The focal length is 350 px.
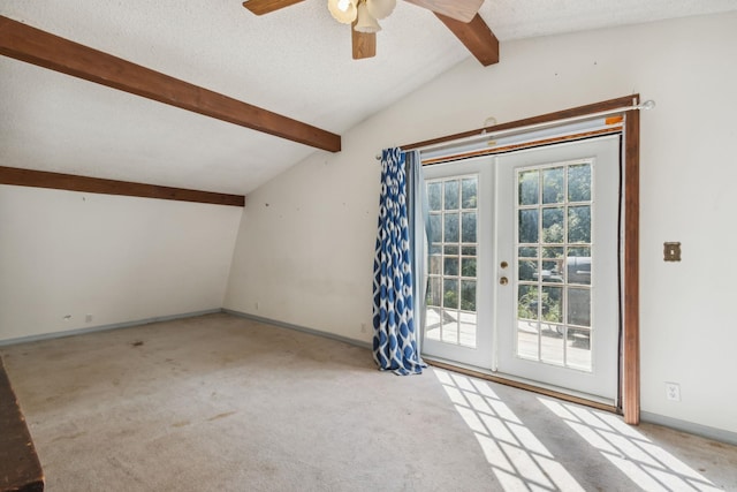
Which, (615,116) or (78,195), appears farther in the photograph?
(78,195)

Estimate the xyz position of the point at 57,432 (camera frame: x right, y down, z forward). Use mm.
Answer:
(-1987, 1190, 2236)

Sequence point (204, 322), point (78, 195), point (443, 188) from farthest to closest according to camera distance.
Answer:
point (204, 322) > point (78, 195) > point (443, 188)

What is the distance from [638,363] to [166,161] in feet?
15.8

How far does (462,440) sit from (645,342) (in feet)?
4.67

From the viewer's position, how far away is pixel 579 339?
2.76 meters

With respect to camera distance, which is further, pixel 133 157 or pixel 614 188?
pixel 133 157

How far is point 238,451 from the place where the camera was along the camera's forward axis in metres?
2.07

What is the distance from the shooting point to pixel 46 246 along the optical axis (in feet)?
13.5

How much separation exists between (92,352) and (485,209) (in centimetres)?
444

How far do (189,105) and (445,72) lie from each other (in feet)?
7.58

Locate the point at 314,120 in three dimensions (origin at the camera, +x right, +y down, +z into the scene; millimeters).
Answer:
(-580, -1359, 3795)

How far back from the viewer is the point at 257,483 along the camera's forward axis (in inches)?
70.9

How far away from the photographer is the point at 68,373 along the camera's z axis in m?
3.23

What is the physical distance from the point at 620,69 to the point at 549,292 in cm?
171

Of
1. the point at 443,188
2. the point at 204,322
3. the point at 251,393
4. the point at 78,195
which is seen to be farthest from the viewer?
the point at 204,322

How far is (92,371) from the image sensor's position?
130 inches

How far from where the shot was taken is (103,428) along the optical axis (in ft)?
7.58

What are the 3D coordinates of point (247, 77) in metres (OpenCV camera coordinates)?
(-1.00, -1.38, 2.88)

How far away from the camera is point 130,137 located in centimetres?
343

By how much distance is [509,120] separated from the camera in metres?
2.97

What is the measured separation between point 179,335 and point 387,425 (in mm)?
3418

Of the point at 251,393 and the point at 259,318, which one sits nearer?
the point at 251,393
